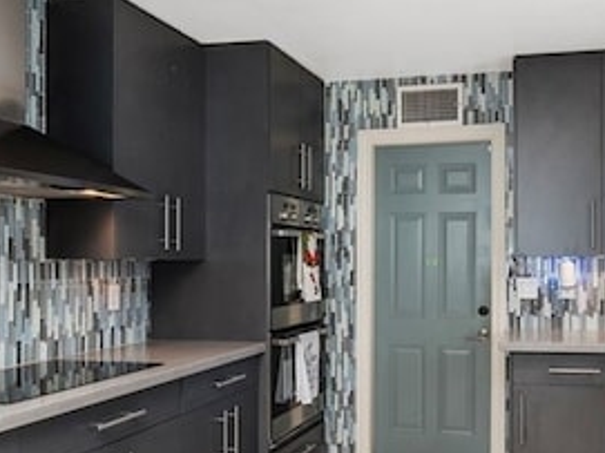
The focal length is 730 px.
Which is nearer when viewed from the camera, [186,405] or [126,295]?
[186,405]

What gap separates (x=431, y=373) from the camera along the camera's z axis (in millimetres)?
4246

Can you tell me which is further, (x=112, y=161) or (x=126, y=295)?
(x=126, y=295)

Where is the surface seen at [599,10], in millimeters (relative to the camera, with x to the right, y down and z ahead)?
(1273, -933, 2980)

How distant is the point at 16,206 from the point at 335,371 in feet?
6.81

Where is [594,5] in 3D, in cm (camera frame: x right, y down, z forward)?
(123, -94, 293)

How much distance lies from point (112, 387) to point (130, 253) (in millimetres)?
826

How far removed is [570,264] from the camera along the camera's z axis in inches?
151

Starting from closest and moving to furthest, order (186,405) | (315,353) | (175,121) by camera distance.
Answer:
(186,405)
(175,121)
(315,353)

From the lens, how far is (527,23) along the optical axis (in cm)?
321

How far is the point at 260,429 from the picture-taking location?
143 inches

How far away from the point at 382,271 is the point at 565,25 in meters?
1.81

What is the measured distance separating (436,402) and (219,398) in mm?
1524

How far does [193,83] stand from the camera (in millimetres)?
3718

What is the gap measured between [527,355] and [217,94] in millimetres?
2006

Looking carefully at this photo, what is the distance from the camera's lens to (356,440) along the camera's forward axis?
433 centimetres

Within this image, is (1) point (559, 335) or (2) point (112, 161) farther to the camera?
(1) point (559, 335)

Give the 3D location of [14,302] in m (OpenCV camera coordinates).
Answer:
(-1.08, 0.30, 3.06)

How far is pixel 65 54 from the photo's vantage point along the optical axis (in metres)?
3.16

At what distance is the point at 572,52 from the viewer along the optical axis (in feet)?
11.7

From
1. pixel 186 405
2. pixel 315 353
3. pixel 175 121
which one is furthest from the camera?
pixel 315 353

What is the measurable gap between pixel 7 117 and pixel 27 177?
0.38 m

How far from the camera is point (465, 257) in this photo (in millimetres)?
4162
